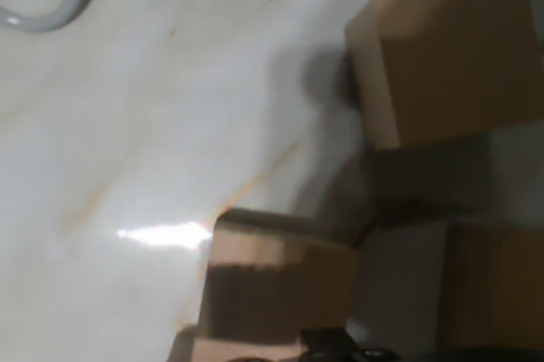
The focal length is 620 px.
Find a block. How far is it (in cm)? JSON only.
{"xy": [444, 46], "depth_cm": 23.8}
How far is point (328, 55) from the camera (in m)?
0.298
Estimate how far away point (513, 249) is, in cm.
24.2
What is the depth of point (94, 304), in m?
0.309
